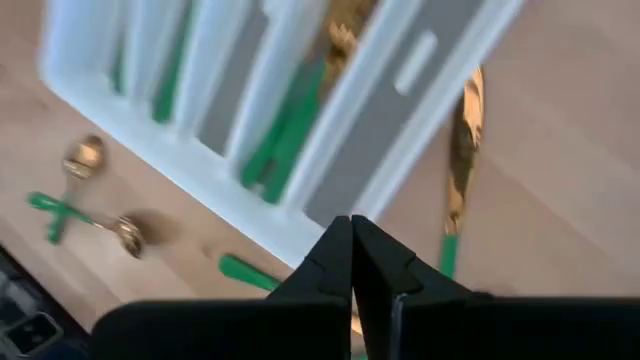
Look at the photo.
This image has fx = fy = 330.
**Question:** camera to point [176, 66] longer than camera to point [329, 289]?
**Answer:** Yes

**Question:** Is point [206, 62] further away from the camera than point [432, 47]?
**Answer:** Yes

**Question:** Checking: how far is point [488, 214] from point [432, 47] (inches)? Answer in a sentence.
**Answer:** I'd say 4.9 in.

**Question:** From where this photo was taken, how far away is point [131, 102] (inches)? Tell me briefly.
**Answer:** Close to 12.0 in.

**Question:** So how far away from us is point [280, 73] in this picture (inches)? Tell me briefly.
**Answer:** 10.0 in from the camera.

